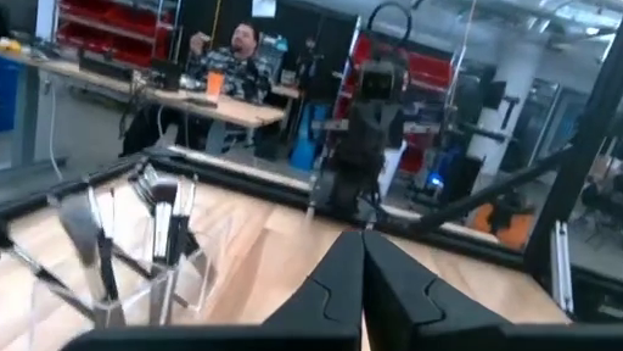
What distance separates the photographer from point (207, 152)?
7.458 ft

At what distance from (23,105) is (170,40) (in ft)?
6.800

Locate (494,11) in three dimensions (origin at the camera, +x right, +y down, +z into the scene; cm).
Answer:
(196.9, -175.8, 416.5)

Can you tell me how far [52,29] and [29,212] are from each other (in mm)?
4684

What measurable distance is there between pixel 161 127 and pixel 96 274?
6.610 feet

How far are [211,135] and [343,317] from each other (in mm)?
2275

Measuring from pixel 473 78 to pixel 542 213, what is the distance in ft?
11.966

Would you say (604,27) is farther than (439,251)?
Yes

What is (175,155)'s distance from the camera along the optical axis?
76.0cm

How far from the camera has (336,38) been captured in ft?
13.964

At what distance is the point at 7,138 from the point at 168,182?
3.178 m

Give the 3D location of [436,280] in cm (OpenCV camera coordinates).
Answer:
(2.4, 2.0, 7.4)

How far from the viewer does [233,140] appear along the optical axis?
2.505 meters

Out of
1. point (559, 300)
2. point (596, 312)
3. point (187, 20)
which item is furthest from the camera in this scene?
point (187, 20)

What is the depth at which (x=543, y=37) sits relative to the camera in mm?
4089

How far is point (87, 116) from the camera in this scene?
12.205 ft

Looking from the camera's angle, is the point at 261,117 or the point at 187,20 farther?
the point at 187,20

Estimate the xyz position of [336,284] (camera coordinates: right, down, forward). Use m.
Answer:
(0.005, 0.020, 0.073)

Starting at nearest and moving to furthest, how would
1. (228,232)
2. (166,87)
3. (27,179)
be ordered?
(228,232) → (166,87) → (27,179)

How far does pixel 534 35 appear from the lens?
409.5 cm

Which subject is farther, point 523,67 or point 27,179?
point 523,67

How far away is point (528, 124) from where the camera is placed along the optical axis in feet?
12.759

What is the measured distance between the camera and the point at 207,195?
2.191 ft
